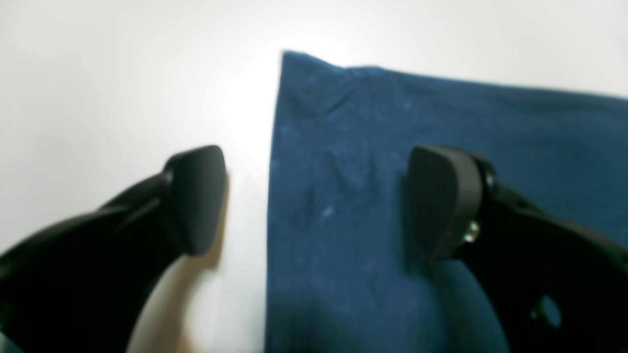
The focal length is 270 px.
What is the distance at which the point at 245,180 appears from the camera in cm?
13.4

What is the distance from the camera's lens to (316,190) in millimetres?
133

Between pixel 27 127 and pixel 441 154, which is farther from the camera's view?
pixel 27 127

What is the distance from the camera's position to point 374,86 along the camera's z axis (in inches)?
5.64

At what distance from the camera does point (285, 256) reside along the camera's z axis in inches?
5.03

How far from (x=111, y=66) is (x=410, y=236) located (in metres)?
0.18

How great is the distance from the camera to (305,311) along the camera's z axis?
12.4 centimetres

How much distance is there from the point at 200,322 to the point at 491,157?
16.7 centimetres

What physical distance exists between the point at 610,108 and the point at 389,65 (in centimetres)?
12.8

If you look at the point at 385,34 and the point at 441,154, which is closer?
the point at 441,154

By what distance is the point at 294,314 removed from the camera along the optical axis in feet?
0.41

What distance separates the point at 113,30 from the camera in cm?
14.4

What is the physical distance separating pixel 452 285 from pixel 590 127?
0.12m

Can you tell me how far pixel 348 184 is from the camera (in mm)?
133

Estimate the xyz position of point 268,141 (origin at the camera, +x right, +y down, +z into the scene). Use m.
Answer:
(-0.026, -0.019, 0.137)

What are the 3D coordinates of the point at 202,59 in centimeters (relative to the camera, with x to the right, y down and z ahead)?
(-6.3, -6.5, 14.3)

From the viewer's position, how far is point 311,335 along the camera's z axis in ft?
0.40

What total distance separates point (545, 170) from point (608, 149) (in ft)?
0.13

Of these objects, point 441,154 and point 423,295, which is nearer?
point 441,154

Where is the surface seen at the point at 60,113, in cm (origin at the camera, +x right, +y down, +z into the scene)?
(-13.3, -3.4, 13.5)

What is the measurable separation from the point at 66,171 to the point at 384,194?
0.521 ft
